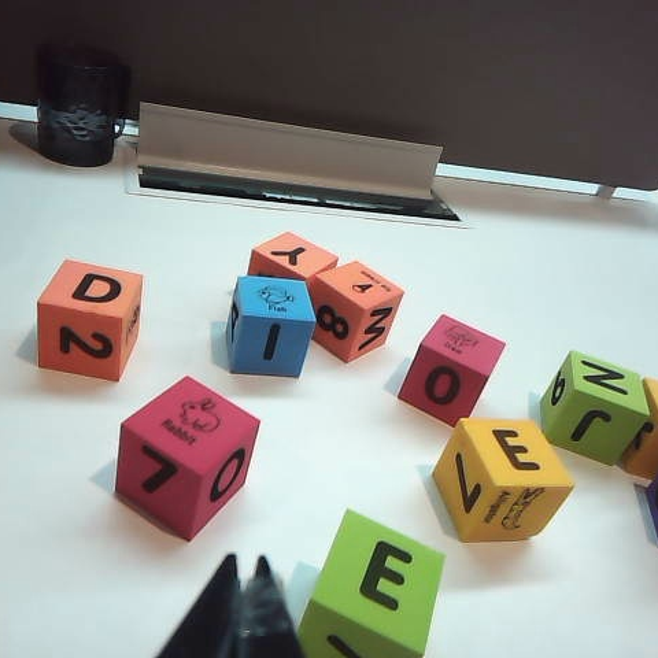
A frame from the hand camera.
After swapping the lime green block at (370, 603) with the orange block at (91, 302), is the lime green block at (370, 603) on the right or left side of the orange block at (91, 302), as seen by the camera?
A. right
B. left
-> B
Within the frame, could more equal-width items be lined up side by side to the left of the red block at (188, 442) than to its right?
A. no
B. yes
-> A
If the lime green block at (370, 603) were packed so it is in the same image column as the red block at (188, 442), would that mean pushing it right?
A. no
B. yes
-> A
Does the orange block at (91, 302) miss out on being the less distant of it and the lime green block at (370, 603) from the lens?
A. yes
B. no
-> A
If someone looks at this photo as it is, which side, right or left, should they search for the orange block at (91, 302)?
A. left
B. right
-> A
